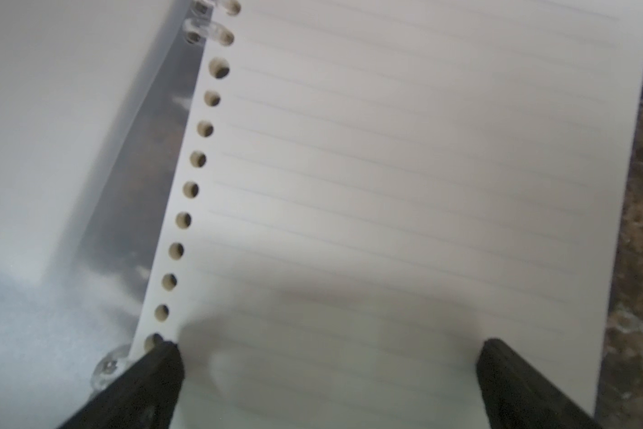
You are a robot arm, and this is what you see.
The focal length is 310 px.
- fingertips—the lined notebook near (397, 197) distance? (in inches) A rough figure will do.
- 2in
